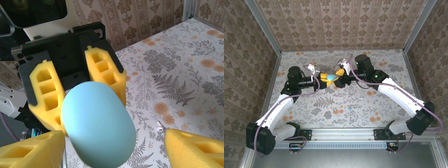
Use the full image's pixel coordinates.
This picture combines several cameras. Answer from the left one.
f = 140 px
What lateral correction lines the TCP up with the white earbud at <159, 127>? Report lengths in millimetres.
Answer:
128 right
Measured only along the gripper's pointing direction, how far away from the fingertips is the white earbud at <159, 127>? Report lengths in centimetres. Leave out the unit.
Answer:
21.7
